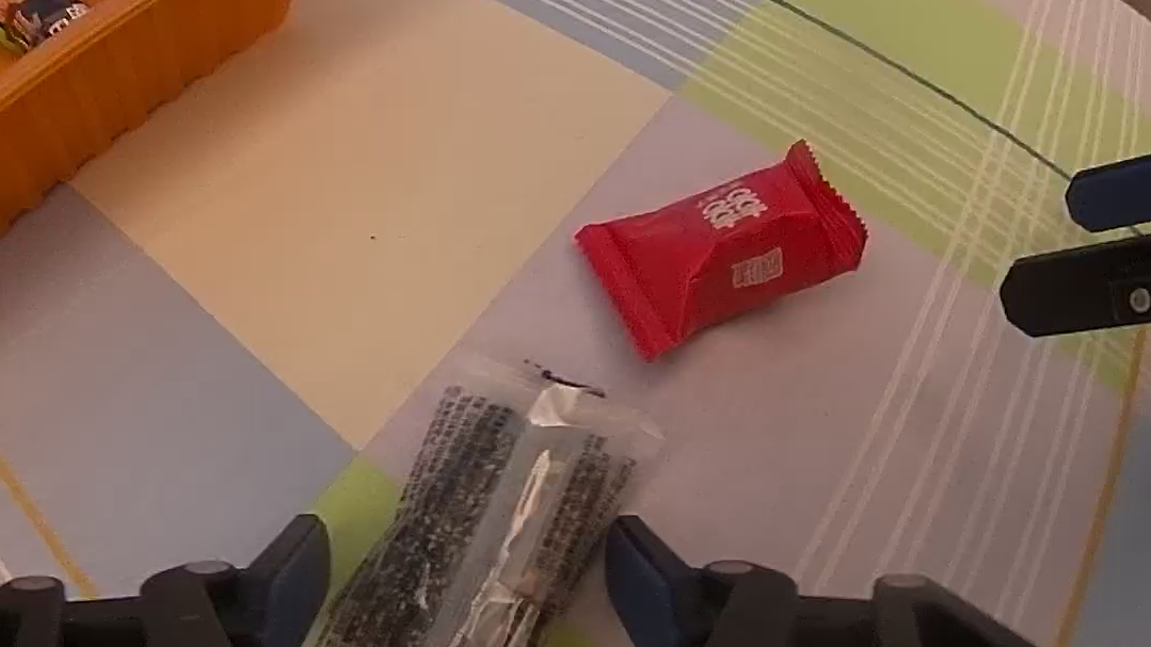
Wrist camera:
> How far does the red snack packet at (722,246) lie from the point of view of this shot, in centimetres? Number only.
17.3
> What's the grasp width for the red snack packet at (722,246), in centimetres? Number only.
3.2
